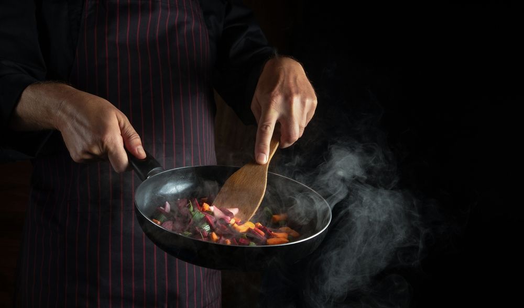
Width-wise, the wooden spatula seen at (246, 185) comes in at 5.3 cm.
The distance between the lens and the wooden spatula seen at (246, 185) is 78.7 cm.
